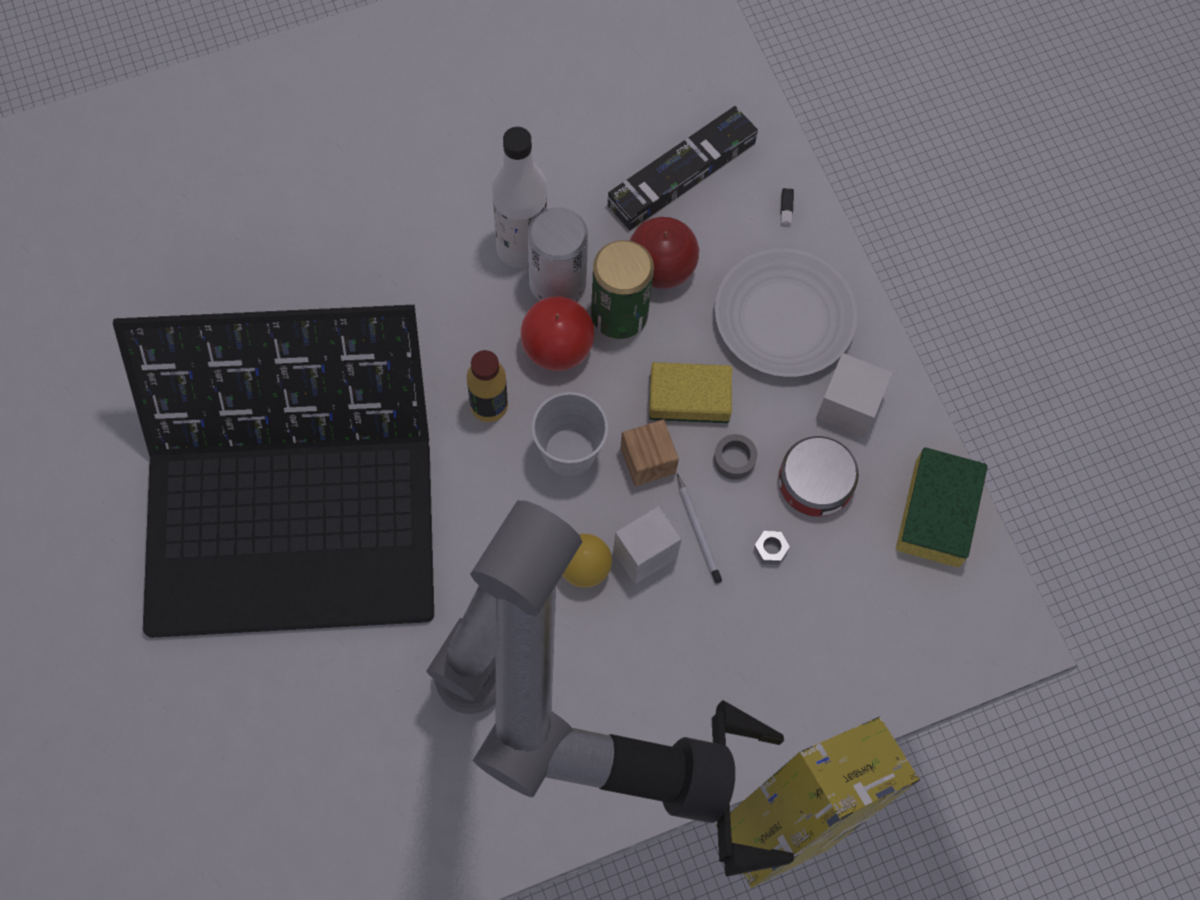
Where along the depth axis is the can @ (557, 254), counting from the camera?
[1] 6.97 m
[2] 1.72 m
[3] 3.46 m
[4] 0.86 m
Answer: 2
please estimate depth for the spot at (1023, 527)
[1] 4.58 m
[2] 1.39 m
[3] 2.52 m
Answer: 3
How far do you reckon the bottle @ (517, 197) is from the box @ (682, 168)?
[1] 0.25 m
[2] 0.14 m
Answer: 1
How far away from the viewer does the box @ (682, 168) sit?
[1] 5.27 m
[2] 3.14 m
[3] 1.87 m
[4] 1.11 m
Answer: 3
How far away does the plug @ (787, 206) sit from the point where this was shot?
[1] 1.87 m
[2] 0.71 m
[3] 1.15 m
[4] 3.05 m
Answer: 1
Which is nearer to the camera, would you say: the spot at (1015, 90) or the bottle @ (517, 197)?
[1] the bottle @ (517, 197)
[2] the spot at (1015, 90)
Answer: 1
